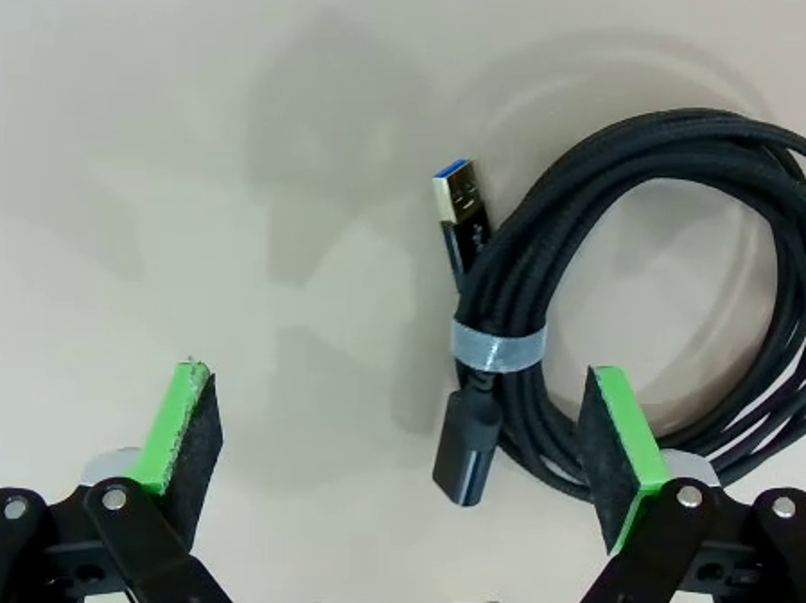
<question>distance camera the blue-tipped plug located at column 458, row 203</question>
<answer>Roughly 15.9 centimetres.</answer>
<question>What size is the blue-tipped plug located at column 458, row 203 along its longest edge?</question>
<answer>It comes to about 2.5 centimetres.</answer>
